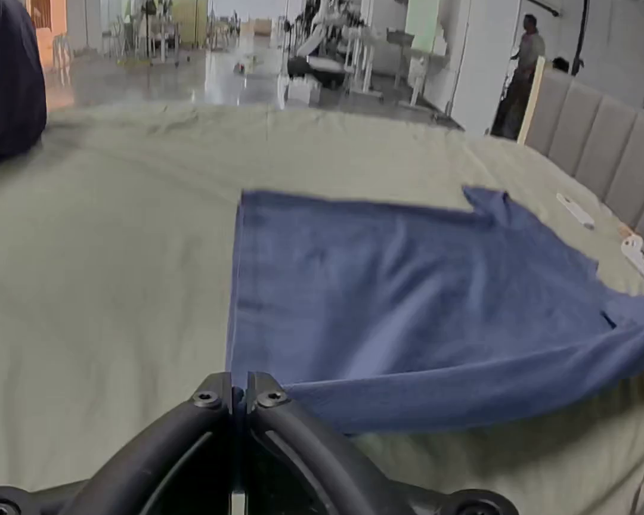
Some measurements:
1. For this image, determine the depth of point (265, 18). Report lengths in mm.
5666
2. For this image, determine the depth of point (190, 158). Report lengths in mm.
616
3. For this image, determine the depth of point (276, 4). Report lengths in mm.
5541
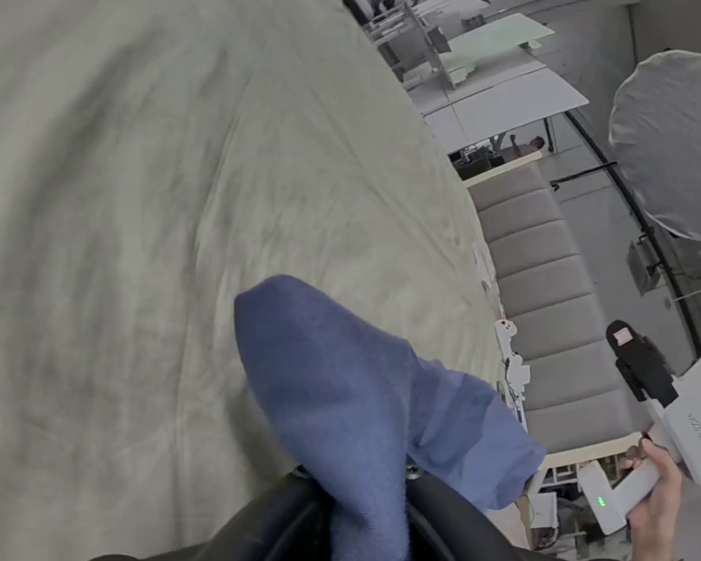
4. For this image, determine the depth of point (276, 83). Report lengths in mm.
240
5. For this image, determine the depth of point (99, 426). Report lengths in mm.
74
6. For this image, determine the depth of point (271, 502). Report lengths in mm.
69
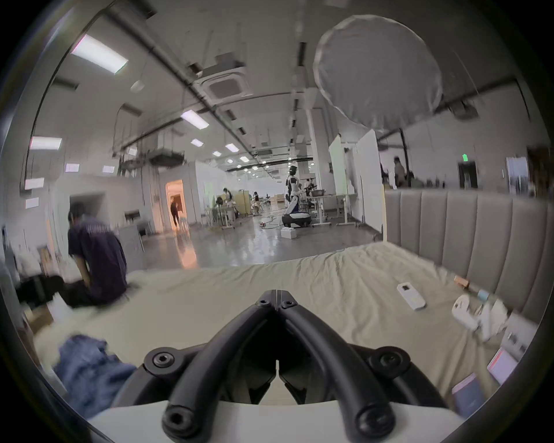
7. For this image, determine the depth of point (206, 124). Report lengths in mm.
4327
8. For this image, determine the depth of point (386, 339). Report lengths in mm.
288
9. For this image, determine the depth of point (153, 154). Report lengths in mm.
5146
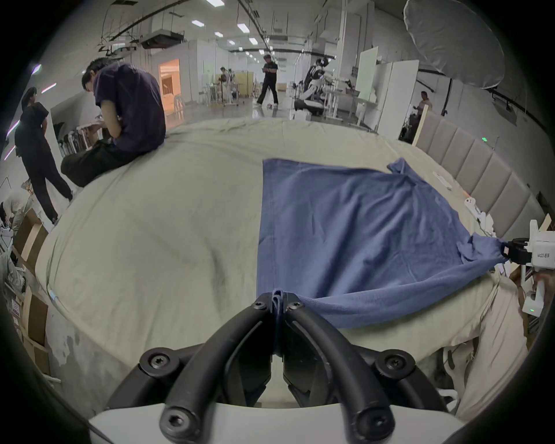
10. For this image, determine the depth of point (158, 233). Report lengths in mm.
247
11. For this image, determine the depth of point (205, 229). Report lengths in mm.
261
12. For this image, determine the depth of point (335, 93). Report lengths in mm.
3015
